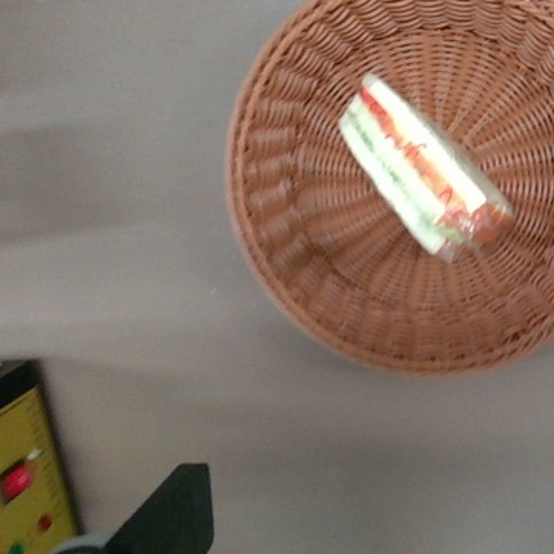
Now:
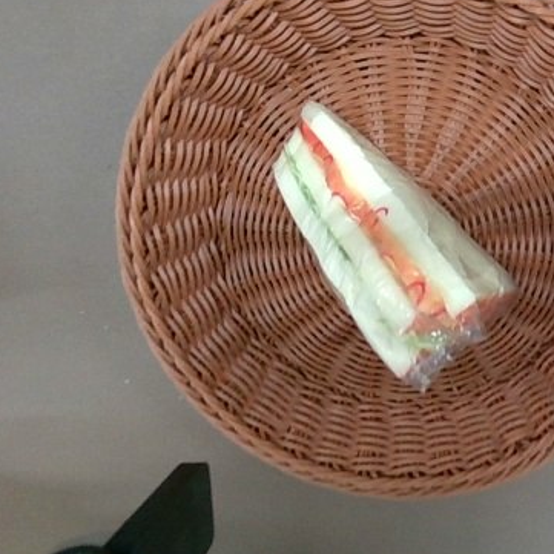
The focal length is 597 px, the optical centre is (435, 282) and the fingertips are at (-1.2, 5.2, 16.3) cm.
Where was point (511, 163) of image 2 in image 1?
[513, 123]
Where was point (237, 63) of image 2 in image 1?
[317, 45]
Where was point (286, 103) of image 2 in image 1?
[348, 76]
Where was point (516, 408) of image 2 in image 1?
[513, 312]
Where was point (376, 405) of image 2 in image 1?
[406, 312]
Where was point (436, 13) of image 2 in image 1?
[461, 11]
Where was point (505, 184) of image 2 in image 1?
[508, 138]
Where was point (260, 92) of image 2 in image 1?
[330, 67]
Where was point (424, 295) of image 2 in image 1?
[451, 199]
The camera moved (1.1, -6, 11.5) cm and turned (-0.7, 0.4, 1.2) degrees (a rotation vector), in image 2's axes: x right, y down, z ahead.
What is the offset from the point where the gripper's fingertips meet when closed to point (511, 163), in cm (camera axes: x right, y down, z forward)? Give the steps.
Match in image 1: (513, 123)
Lens distortion: small
With the camera's turn undone = (513, 123) rotated by (0.7, -0.4, -1.2) degrees = (506, 114)
Disparity in y = 114 - 163 = -49 px
Pixels from centre = 114 - 282 = -168 px
Depth = (focal length · move down - pixels from centre · move ahead) / disparity = (597 · (-6) - (-168) · 11.5) / (-49) = (-3582 - (-1932)) / (-49) = -1650 / (-49) = 33.7 cm
Right of the camera = (x - centre x) · depth / focal length = (511 - 435) · 33.7 / 597 = 4.3 cm
Down from the camera = (y - centre y) · depth / focal length = (163 - 282) · 33.7 / 597 = -6.7 cm
From the fingertips = (right, down, depth) - fingertips = (4.3, -6.7, 33.7) - (-1.2, 5.2, 16.3) = (5.5, -11.9, 17.4) cm
Would closing now pinch that exact spot? no
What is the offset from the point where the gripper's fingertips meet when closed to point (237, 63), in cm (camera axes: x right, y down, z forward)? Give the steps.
Match in image 1: (317, 45)
Lens distortion: small
With the camera's turn undone = (317, 45) rotated by (0.7, -0.4, -1.2) degrees = (307, 39)
Disparity in x = 307 - 237 = 70 px
Pixels from centre = 307 - 435 = -128 px
Depth = (focal length · move right - pixels from centre · move ahead) / disparity = (597 · 1.1 - (-128) · 11.5) / 70 = (656.7 - (-1472)) / 70 = 2128.7 / 70 = 30.4 cm
Right of the camera = (x - centre x) · depth / focal length = (237 - 435) · 30.4 / 597 = -10.1 cm
Down from the camera = (y - centre y) · depth / focal length = (63 - 282) · 30.4 / 597 = -11.2 cm
From the fingertips = (right, down, depth) - fingertips = (-10.1, -11.2, 30.4) - (-1.2, 5.2, 16.3) = (-8.9, -16.4, 14.1) cm
Would closing now pinch that exact spot? no
